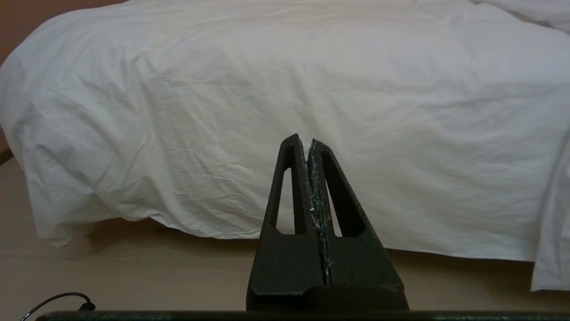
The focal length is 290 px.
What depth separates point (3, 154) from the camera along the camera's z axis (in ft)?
4.176

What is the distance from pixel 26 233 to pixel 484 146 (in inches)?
52.30

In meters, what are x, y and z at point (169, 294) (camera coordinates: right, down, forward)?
(-0.315, 0.363, 0.768)

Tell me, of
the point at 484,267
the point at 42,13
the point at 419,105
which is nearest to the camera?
the point at 419,105

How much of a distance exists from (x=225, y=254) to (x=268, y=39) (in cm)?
61.4

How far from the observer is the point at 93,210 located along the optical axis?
0.678 m

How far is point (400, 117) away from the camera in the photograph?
530 mm

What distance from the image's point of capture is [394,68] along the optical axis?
53.9 cm

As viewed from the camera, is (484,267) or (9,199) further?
(9,199)

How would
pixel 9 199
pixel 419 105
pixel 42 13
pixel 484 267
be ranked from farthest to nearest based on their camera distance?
1. pixel 42 13
2. pixel 9 199
3. pixel 484 267
4. pixel 419 105

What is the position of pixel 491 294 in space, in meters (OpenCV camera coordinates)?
(0.540, 0.349, 0.738)

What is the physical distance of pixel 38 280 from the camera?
31.82 inches

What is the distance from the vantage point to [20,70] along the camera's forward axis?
2.049 ft

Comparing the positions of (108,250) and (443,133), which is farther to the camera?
(108,250)

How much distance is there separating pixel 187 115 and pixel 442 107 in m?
0.489

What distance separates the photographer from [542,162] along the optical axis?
1.722 feet

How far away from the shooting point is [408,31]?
0.589 m

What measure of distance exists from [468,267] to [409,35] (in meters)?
0.654

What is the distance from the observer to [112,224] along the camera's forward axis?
0.956 m

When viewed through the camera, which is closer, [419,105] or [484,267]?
[419,105]

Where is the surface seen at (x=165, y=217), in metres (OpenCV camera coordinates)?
(-0.288, 0.137, 0.684)

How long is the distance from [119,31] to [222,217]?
46.7 centimetres

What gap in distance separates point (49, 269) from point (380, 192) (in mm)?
962
